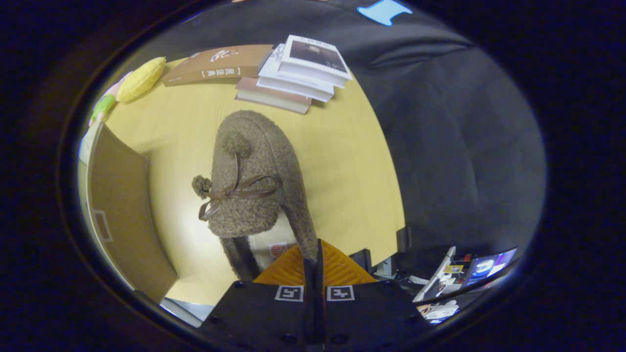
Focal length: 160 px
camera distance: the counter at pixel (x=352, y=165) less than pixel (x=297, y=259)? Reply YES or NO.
NO
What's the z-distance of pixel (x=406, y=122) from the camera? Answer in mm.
764 mm, roughly.
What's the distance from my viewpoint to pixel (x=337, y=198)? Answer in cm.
Approximately 33.0 cm.
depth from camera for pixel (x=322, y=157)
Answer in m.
The depth is 0.334 m.
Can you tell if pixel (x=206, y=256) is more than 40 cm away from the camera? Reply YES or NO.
NO
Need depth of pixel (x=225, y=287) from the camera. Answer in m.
Approximately 0.194 m.
